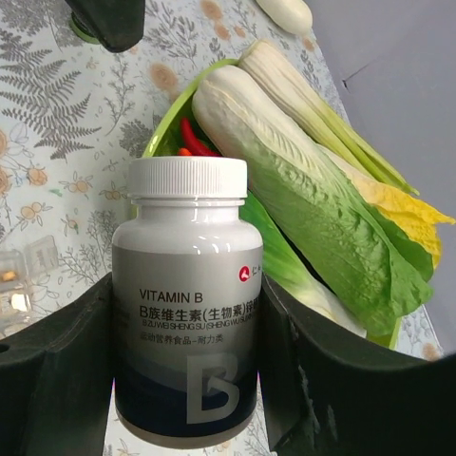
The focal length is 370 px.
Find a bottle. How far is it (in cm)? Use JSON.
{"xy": [186, 260], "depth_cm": 10.2}
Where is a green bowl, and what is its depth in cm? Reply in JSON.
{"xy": [165, 142], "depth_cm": 37.4}
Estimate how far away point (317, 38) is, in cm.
70.5
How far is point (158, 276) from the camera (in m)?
0.104
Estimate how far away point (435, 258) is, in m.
0.384
